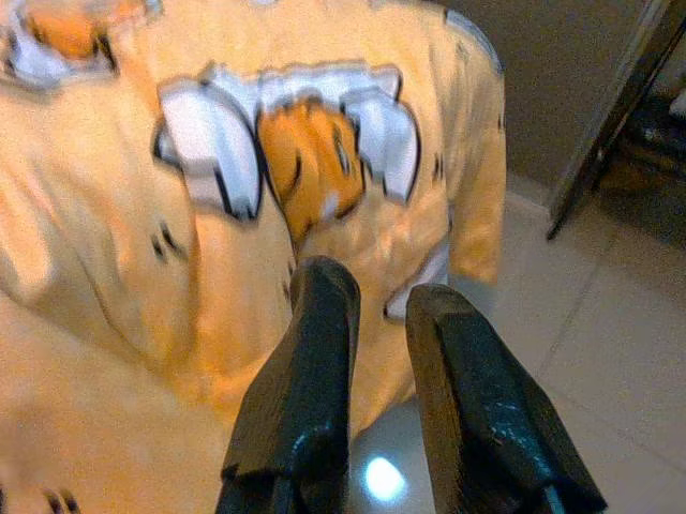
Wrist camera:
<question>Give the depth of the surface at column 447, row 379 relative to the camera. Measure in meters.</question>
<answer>0.067 m.</answer>
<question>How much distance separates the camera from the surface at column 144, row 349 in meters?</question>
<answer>0.278 m.</answer>
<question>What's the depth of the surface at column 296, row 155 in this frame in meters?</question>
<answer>0.339 m.</answer>
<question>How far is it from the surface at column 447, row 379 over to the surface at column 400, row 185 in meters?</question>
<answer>0.367 m.</answer>
